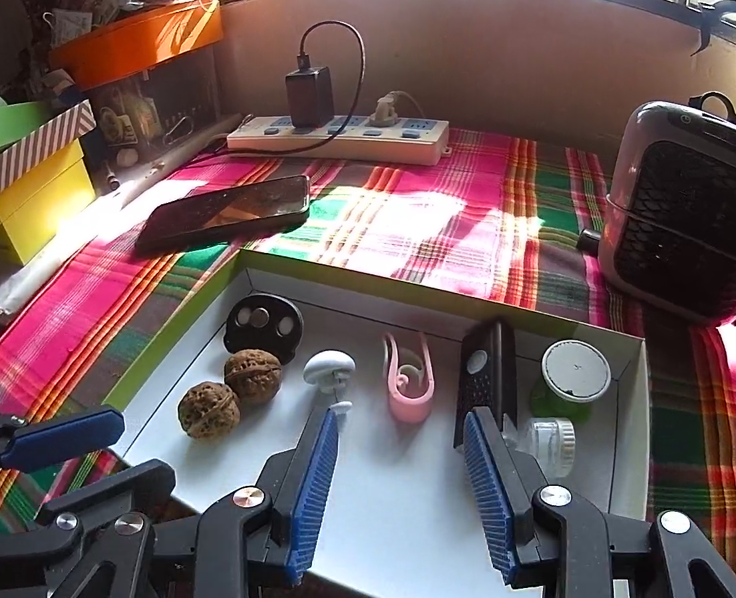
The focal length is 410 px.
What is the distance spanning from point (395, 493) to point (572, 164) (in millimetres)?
392

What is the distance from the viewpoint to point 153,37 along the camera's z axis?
393mm

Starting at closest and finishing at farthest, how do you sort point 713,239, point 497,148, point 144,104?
1. point 713,239
2. point 497,148
3. point 144,104

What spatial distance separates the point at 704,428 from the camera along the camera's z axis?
164 millimetres

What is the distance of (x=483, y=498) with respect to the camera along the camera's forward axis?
87 millimetres

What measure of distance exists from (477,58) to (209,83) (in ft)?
1.319

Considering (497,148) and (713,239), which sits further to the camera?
(497,148)

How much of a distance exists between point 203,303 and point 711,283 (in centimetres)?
30.8

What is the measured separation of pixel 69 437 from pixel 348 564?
124mm

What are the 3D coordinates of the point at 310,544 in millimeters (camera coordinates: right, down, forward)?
(-13, 52, 76)

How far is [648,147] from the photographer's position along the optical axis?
0.588ft

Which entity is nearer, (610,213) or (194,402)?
(194,402)

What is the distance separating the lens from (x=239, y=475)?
177 millimetres

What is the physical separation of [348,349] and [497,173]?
0.256m

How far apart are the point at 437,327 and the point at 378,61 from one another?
0.437m

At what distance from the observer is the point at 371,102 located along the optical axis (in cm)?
53.6

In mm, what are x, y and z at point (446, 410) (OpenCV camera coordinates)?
(38, 54, 194)

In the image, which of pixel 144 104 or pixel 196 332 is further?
pixel 144 104

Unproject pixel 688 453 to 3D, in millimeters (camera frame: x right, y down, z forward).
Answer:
(167, 80, 156)

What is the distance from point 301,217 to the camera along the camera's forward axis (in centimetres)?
32.7

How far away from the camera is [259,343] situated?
219 millimetres

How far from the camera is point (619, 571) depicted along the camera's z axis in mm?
58

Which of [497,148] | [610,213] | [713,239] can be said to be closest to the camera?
[713,239]
